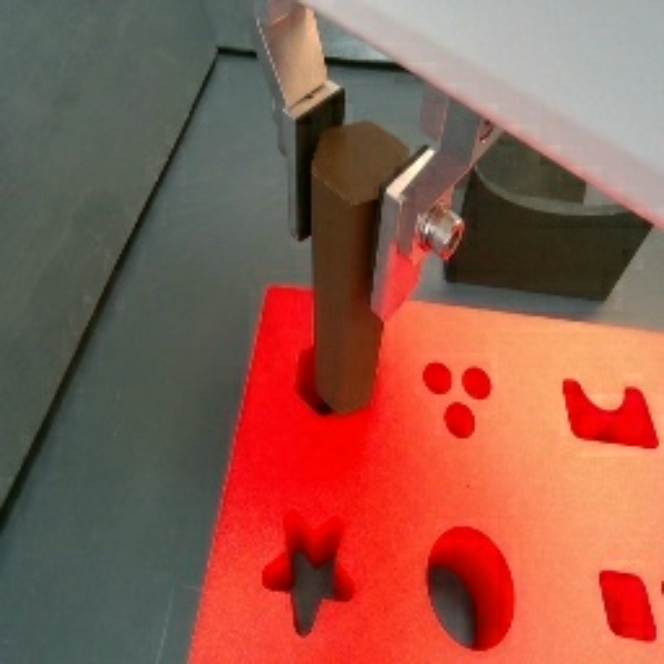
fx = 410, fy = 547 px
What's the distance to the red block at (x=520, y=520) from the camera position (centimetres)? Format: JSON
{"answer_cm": 17.6}
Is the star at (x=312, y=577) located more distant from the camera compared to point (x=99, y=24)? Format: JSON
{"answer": false}
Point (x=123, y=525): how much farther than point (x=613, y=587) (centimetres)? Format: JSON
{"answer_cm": 5.1}
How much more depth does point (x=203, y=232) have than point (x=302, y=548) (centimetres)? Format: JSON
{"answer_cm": 12.0}
